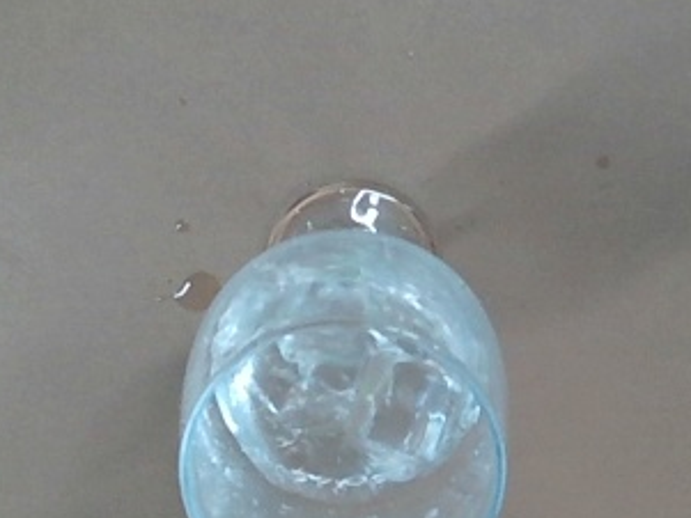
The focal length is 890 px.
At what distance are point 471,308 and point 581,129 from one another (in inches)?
6.05

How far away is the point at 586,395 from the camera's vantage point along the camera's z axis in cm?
37.1

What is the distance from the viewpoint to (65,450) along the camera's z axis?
0.383m

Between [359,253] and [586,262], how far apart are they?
16.5cm

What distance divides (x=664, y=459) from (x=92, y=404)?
247 millimetres

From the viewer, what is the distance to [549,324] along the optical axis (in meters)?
0.366

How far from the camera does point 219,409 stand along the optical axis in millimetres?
203

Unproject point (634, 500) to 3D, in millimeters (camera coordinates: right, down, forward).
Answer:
(128, 107, 380)

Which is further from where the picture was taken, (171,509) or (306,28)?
(171,509)

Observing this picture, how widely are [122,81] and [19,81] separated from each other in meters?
0.040

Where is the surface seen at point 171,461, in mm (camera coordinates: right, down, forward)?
(-75, 88, 383)

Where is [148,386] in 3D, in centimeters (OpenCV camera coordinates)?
(-8.3, 5.4, 37.6)

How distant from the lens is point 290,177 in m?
0.357

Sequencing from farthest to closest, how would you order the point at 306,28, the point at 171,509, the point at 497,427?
1. the point at 171,509
2. the point at 306,28
3. the point at 497,427

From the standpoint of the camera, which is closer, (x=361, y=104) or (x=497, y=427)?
(x=497, y=427)

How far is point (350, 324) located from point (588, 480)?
21.1 cm

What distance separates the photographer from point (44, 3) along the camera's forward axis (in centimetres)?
34.7

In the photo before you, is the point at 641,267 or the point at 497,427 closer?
the point at 497,427

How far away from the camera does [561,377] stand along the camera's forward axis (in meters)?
0.370

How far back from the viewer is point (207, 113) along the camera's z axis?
353 millimetres

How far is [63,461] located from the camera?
0.385 meters

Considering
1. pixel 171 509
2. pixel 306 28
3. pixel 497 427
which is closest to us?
pixel 497 427

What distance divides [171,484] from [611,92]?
24.6 cm
